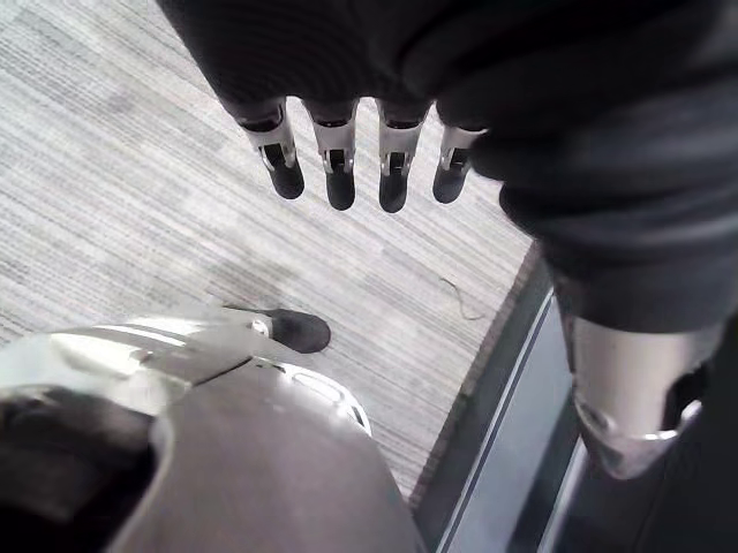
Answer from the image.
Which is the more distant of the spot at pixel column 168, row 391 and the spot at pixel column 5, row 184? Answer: spot at pixel column 5, row 184
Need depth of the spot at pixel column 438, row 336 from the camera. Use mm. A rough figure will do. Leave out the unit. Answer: 619
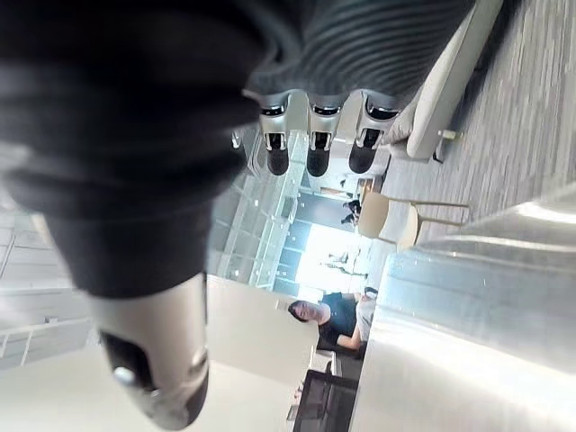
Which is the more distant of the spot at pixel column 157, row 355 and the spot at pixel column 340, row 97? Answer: spot at pixel column 340, row 97
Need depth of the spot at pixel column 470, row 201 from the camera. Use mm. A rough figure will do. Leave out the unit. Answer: 1606
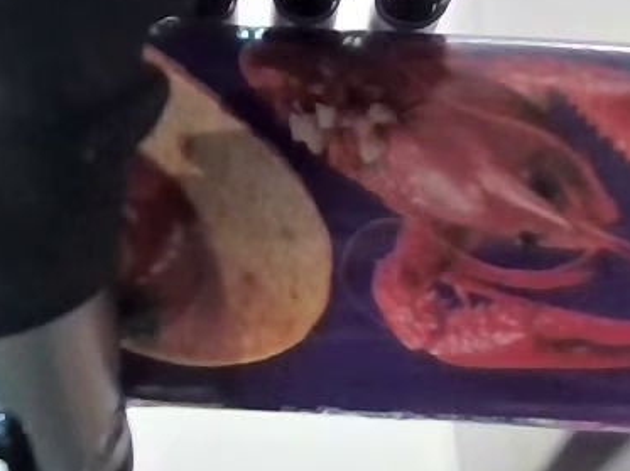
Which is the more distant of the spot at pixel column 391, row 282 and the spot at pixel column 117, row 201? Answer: spot at pixel column 391, row 282
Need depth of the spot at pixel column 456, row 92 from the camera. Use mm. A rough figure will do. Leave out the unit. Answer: 86
